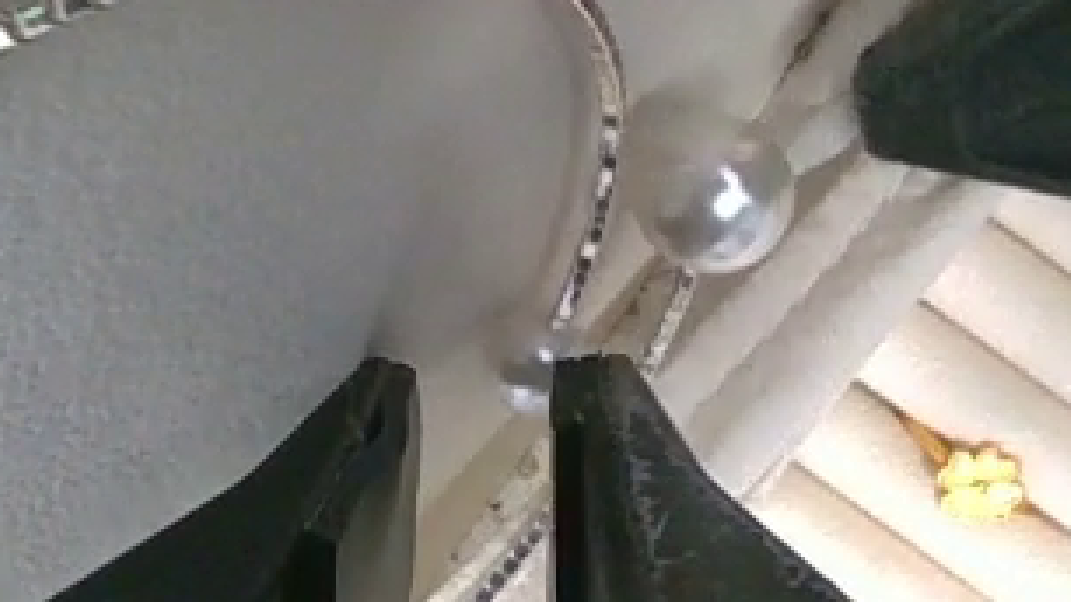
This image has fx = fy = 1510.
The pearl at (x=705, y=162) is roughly 2 centimetres across.
